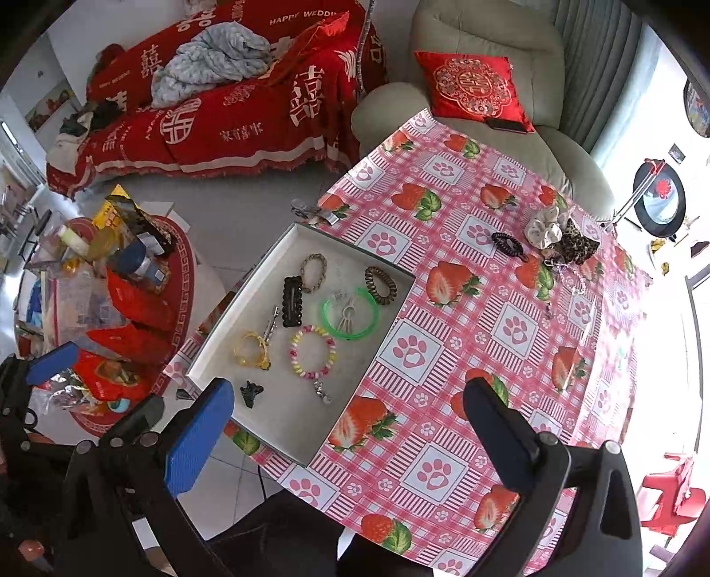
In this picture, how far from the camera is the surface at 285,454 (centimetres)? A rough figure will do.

It's 29 cm away.

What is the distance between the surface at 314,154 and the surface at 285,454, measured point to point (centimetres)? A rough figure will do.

I get 107 cm.

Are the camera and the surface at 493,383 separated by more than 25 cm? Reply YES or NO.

YES

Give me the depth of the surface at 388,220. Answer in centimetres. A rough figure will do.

Roughly 44 cm from the viewpoint.

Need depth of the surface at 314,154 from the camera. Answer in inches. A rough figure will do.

39 in from the camera.

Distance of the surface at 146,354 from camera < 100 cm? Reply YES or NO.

YES

